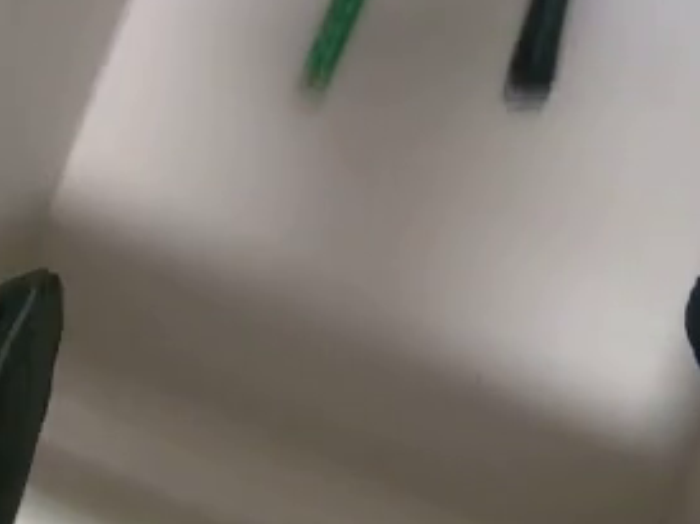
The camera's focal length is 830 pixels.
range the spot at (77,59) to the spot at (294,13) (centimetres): 10.3
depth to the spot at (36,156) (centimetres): 38.5
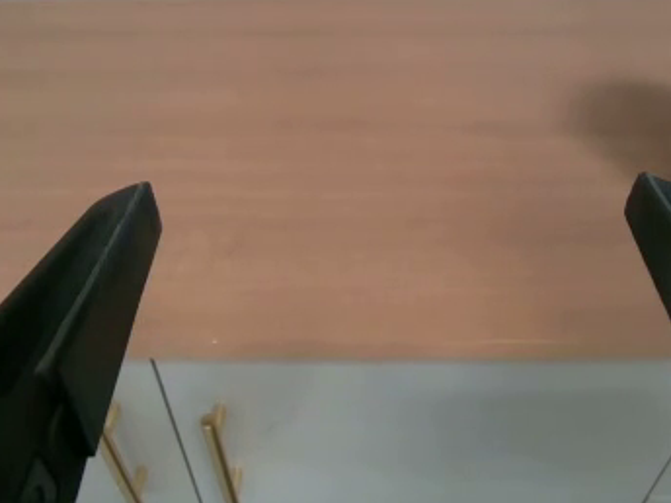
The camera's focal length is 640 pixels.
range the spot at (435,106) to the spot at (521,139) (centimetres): 8.7
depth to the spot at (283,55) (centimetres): 65.2
